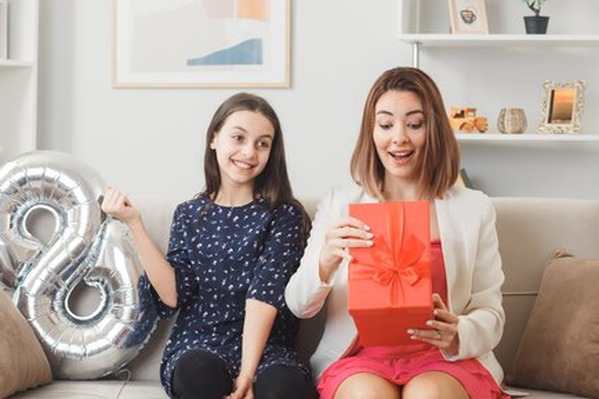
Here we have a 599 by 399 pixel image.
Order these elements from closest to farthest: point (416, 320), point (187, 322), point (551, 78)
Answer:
point (416, 320), point (187, 322), point (551, 78)

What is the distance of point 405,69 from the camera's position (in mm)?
2555

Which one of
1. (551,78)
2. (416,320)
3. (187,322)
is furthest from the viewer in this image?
(551,78)

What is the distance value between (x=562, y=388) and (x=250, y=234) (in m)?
0.79

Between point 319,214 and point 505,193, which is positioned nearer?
point 319,214

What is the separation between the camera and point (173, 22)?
452cm

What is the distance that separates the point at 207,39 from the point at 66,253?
197cm

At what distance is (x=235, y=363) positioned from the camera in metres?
2.57

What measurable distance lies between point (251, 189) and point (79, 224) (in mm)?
425

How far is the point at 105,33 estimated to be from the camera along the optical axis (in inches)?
181

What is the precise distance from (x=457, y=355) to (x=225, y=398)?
50cm

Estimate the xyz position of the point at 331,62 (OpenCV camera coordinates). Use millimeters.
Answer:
(127, -534, 4395)

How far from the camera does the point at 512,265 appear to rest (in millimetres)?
2771

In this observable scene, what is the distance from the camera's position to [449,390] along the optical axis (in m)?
2.25

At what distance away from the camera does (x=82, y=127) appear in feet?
15.2

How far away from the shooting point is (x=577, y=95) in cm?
404

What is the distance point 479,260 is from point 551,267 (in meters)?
0.28

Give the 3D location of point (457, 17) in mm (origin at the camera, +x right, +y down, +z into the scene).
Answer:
(578, -667, 4127)

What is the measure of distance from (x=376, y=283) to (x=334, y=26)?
2342 millimetres

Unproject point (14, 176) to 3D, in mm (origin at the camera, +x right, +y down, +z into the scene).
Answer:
(-700, -58, 2745)

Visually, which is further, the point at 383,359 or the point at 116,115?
the point at 116,115

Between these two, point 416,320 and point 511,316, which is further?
point 511,316

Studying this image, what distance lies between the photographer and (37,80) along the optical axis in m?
4.65
